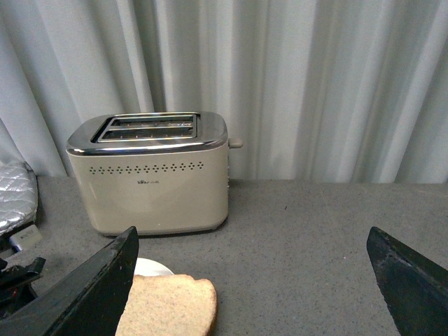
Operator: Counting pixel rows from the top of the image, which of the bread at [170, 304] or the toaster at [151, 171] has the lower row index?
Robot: The toaster
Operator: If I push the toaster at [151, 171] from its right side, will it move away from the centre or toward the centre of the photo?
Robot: Away from the centre
